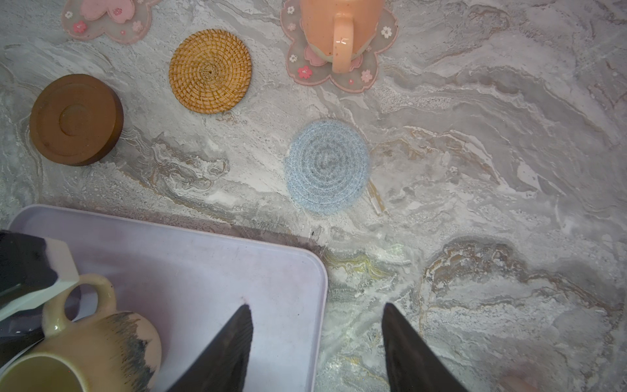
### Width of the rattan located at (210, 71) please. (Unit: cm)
10.8cm

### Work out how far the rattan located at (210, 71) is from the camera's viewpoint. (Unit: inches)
11.2in

